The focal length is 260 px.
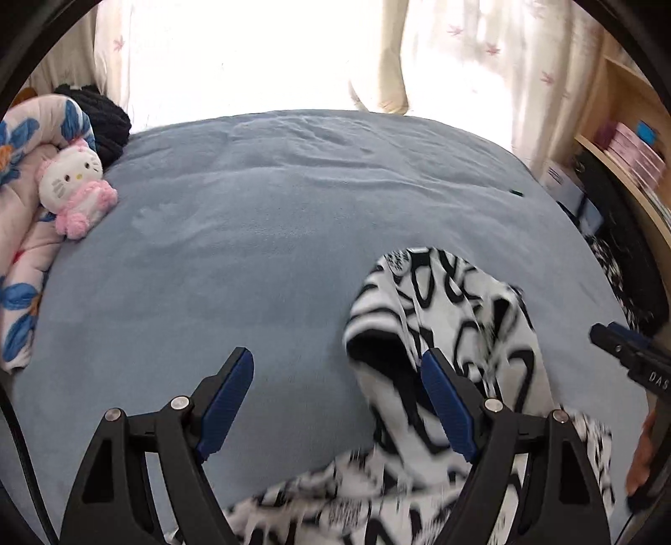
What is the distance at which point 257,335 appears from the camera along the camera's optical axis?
0.944ft

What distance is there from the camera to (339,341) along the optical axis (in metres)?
0.293

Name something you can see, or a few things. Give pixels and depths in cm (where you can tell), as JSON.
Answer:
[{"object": "white hoodie", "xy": [457, 327]}, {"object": "blue bedspread", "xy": [260, 218], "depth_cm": 38.9}]

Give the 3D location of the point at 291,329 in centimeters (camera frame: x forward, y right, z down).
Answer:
(29.6, -5.2, 5.4)

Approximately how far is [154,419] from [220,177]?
0.506m

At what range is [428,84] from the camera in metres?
0.633

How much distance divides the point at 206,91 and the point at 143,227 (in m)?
0.568

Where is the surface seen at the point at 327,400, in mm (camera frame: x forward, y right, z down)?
(254, -8, 124)

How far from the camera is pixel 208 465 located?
0.197m

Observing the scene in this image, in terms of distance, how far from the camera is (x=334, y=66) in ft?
1.907

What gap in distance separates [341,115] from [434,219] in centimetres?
51.5

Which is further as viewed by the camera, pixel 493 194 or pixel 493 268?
pixel 493 194

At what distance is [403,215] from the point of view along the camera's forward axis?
419 mm

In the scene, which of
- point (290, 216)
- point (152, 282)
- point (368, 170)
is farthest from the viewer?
point (368, 170)

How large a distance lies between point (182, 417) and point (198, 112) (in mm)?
931

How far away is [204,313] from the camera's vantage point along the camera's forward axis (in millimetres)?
295

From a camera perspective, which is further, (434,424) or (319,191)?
(319,191)

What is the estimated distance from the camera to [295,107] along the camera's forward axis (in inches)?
26.98
